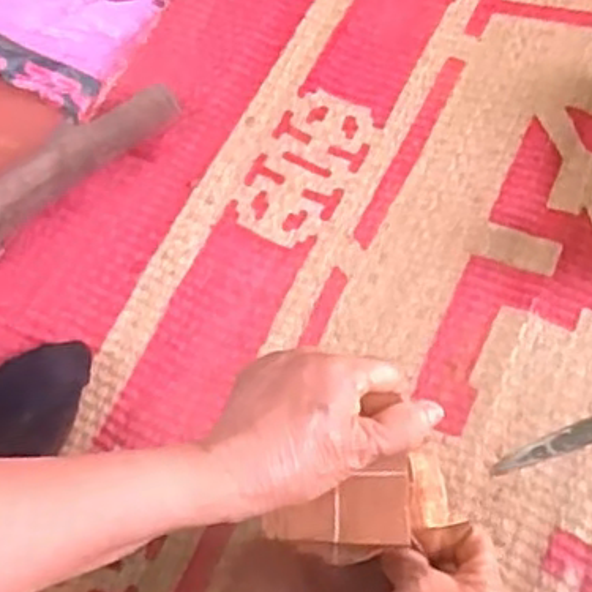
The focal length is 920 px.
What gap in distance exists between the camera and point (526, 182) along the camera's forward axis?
0.731 metres

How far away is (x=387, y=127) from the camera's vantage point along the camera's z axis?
76.3 cm

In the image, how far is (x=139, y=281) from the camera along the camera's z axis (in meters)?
0.731

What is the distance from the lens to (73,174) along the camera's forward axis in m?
0.739

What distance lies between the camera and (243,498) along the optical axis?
455 millimetres

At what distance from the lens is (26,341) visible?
0.727 meters

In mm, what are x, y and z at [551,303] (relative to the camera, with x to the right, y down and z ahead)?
(194, 6, 695)

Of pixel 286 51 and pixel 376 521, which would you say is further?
pixel 286 51

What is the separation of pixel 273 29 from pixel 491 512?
0.444 metres

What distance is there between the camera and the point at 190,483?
1.467 ft

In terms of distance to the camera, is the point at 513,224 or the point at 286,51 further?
the point at 286,51

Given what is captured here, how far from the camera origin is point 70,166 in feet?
2.412

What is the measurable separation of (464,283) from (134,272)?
0.259m

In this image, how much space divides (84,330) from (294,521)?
30.7cm

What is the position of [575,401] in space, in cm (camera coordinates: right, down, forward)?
(20.3, 7.6, 67.0)

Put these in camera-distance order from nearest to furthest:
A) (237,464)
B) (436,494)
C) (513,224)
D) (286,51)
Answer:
(237,464)
(436,494)
(513,224)
(286,51)

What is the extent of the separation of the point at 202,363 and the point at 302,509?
24.0cm

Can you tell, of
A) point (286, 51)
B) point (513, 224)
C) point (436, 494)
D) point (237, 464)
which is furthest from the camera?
point (286, 51)

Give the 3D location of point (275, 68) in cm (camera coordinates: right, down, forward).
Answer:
(-1.8, -19.7, 78.7)

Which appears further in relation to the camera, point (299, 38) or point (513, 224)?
point (299, 38)

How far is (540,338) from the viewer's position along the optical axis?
0.686m

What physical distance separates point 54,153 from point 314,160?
208 millimetres

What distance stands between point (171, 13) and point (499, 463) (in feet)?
1.586
